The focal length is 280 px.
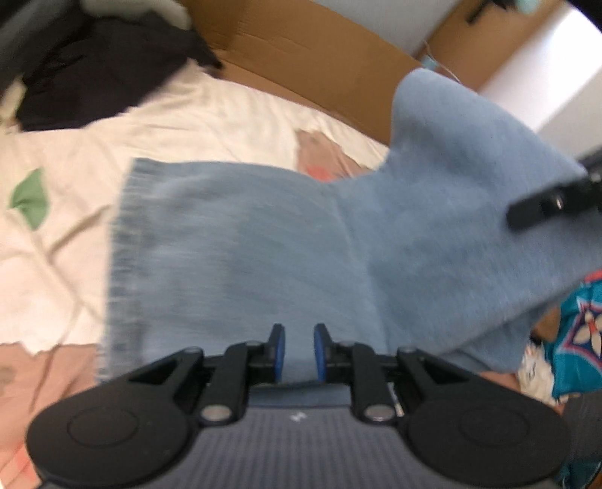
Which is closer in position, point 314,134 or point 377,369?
point 377,369

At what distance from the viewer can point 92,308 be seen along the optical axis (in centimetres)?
17.9

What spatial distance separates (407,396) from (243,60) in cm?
68.5

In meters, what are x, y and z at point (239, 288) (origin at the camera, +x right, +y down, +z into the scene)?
(-0.041, 0.016, 0.199)

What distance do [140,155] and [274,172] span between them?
0.15 metres

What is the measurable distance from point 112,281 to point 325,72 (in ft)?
1.88

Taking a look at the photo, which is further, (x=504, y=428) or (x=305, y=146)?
(x=305, y=146)

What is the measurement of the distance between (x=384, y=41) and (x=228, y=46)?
1.136ft

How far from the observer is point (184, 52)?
30.3 cm

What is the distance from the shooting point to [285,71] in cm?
50.8

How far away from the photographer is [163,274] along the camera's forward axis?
17.2 cm

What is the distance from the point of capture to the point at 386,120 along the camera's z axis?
1.740 ft

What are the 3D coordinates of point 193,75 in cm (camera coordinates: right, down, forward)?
(-16.4, -30.4, 34.7)

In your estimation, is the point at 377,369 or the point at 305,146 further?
the point at 305,146

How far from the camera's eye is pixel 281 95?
1.680ft

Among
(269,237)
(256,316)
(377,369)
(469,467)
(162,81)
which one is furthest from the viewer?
(162,81)

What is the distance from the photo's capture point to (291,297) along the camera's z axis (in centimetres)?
22.0

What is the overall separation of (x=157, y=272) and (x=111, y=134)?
0.699ft

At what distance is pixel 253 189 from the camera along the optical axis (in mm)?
250

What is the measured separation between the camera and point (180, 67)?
0.32 meters

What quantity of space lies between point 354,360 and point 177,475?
64 mm

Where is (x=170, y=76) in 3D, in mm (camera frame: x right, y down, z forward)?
(-183, -276, 307)

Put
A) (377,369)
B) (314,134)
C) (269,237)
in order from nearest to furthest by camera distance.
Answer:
(377,369)
(269,237)
(314,134)
